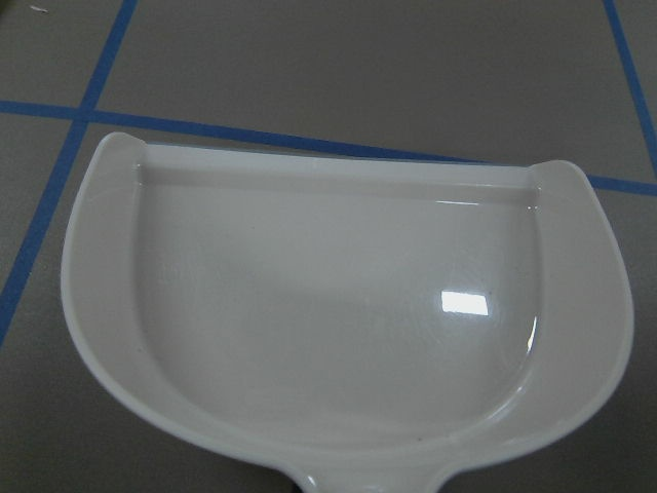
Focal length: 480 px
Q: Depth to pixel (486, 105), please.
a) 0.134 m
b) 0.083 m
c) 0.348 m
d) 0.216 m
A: c
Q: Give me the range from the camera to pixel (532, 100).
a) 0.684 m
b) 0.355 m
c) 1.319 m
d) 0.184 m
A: b
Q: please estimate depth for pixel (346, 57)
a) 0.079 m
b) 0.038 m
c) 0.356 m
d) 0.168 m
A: c
